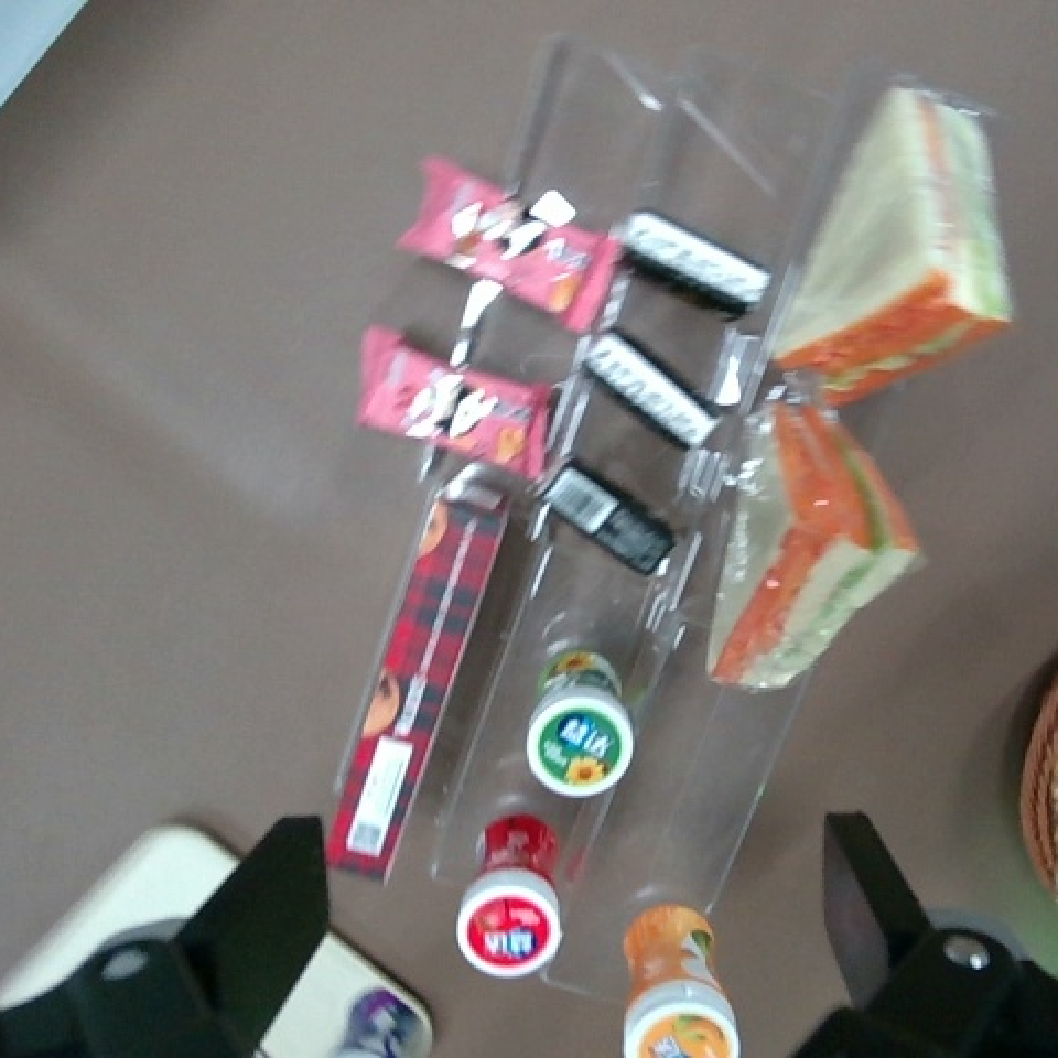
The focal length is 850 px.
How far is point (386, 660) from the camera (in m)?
0.48
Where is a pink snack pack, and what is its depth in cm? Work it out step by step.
Position in the image: (554, 265)
Edge pixels: (424, 194), (608, 284)
Size in the image = sqrt((608 - 424)**2 + (284 - 194)**2) = 205 px
Actual size ~ 11.9 cm
Depth = focal length * actual size / size in the image = 850 * 11.9 / 205 = 49.3 cm
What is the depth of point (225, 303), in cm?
55.2
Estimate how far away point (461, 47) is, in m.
0.53
